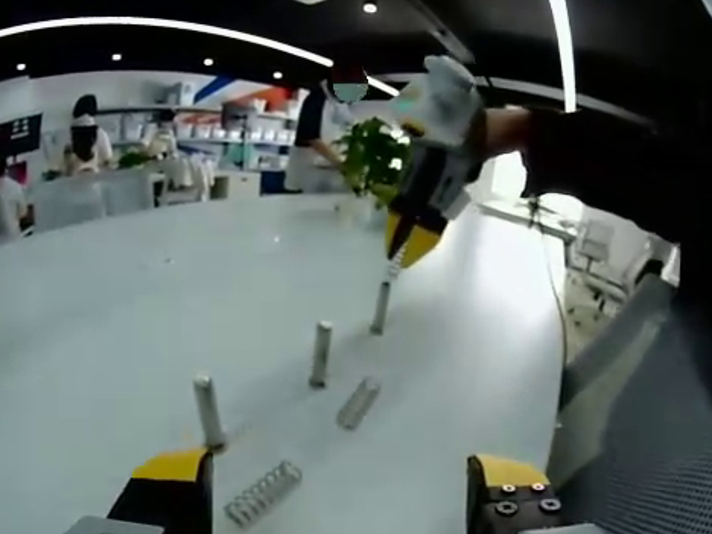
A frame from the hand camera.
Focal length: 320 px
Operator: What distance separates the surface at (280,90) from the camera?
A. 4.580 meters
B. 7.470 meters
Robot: A
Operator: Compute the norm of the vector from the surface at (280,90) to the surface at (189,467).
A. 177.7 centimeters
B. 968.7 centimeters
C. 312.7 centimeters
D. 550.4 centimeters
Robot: D
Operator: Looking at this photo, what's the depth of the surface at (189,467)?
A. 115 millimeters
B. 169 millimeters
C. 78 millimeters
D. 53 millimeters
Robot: C
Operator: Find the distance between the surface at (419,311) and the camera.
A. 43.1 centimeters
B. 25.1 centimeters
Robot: A
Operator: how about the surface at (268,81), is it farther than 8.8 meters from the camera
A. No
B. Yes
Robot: A
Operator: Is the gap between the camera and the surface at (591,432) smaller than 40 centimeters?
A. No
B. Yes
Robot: B
